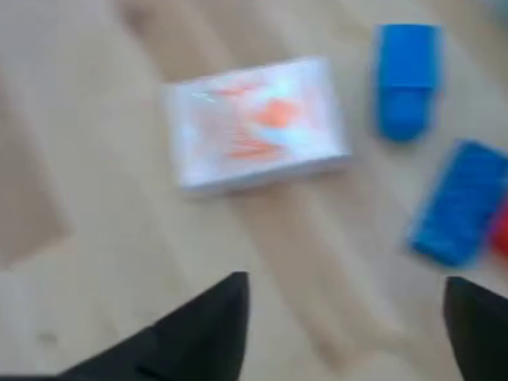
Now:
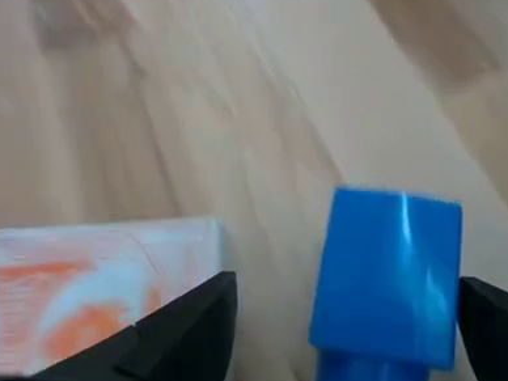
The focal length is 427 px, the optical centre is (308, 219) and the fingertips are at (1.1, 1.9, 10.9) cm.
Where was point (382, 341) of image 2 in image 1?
[411, 81]
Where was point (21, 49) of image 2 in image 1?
out of view
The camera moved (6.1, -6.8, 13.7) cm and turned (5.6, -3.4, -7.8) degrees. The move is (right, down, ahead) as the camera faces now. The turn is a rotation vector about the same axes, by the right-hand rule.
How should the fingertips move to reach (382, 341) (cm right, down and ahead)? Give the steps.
Match in image 1: (411, 81)
Lens distortion: small
With the camera's turn undone = (411, 81) rotated by (-5.6, 3.4, 7.8) degrees = (450, 140)
Parallax in y = 140 - 341 = -201 px
Pixels from centre = 140 - 219 = -79 px
Depth = (focal length · move down - pixels from centre · move ahead) / parallax = (427 · (-6.8) - (-79) · 13.7) / (-201) = (-2903.6 - (-1082.3)) / (-201) = -1821.3 / (-201) = 9.1 cm
Right of the camera = (x - centre x) · depth / focal length = (382 - 308) · 9.1 / 427 = 1.6 cm
Down from the camera = (y - centre y) · depth / focal length = (341 - 219) · 9.1 / 427 = 2.6 cm
Offset = (right, down, depth) - fingertips = (1.6, 2.6, 9.1) - (1.1, 1.9, 10.9) = (0.5, 0.7, -1.8) cm
Between the fingers? yes
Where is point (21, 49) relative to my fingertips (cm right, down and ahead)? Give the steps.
Match in image 1: out of view, so can't triangulate
Depth by eye ≈ 17.5 cm
Right of the camera ≈ -11.9 cm
Down from the camera ≈ -7.1 cm
Offset = (right, down, depth) - fingertips = (-11.9, -7.1, 17.5) - (1.1, 1.9, 10.9) = (-13.0, -9.0, 6.6) cm
Between the fingers? no
